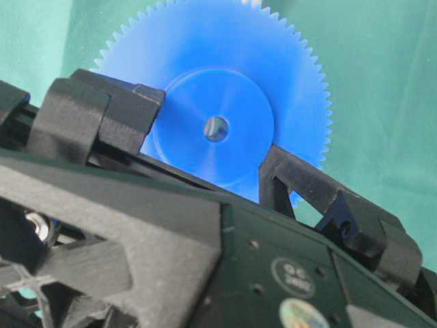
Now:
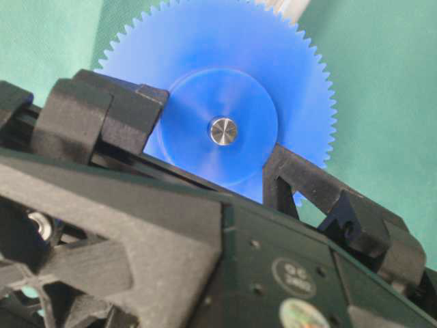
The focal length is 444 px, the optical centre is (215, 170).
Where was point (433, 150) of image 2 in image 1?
[387, 132]
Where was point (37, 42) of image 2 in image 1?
[34, 47]
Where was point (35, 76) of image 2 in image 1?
[33, 77]
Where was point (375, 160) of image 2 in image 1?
[337, 143]
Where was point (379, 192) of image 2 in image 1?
[341, 170]
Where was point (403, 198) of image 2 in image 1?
[363, 175]
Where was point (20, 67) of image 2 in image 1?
[20, 70]
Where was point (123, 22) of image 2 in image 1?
[110, 28]
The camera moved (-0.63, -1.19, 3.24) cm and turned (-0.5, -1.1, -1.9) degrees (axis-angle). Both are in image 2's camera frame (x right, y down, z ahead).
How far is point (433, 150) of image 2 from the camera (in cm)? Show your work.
In image 1: (387, 132)
Lens distortion: small
Corrected for the turn = (387, 132) rotated by (0.5, 1.1, 1.9) degrees = (398, 134)
Shift in x = 398 − 433 = -35 px
Pixels from centre = 398 − 215 = 183 px
Depth = (focal length × move right − pixels from centre × move ahead) / shift = (444 × (-0.63) − 183 × 3.24) / (-35) = (-279.72 − 592.92) / (-35) = -872.64 / (-35) = 24.9 cm
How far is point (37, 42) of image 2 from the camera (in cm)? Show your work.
In image 1: (34, 47)
Lens distortion: small
Corrected for the turn = (34, 47) rotated by (0.5, 1.1, 1.9) degrees = (48, 38)
Shift in x = 48 − 37 = 11 px
Pixels from centre = 48 − 215 = -167 px
Depth = (focal length × move right − pixels from centre × move ahead) / shift = (444 × (-0.63) − (-167) × 3.24) / 11 = (-279.72 − (-541.08)) / 11 = 261.36 / 11 = 23.8 cm
